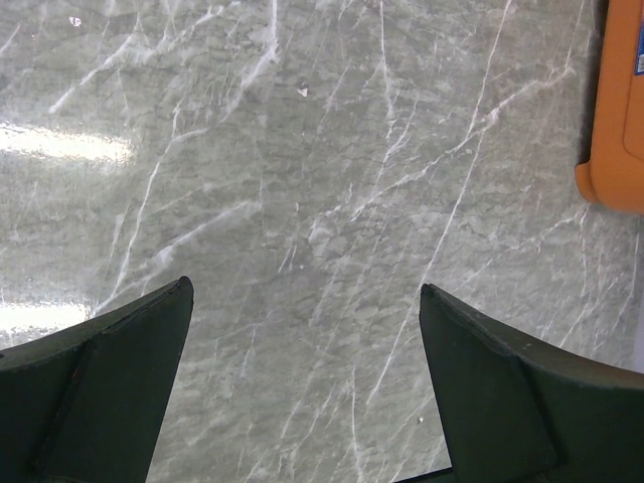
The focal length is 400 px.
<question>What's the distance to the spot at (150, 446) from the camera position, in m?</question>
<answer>0.113m</answer>
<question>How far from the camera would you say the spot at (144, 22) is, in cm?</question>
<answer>29.4cm</answer>
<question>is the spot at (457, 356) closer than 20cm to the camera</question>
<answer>yes</answer>
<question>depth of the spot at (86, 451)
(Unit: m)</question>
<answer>0.083m</answer>
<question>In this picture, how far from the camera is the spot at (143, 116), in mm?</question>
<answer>302mm</answer>
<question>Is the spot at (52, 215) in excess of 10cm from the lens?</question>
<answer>yes</answer>
